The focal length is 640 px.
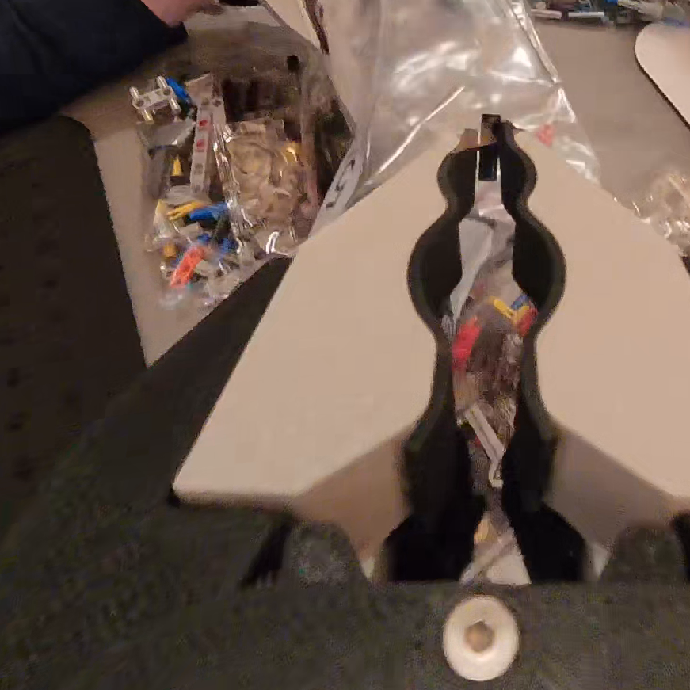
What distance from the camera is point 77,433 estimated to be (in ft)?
1.088

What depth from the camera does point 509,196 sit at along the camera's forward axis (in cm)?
11.8

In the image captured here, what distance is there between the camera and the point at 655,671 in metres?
0.051

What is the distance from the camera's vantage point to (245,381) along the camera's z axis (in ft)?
0.270

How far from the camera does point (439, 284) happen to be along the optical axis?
3.92 inches

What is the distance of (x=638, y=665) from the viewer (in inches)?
2.01

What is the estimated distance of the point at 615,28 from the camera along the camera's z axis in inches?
14.26

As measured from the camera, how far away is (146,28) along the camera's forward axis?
382mm

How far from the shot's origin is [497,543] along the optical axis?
29.4cm
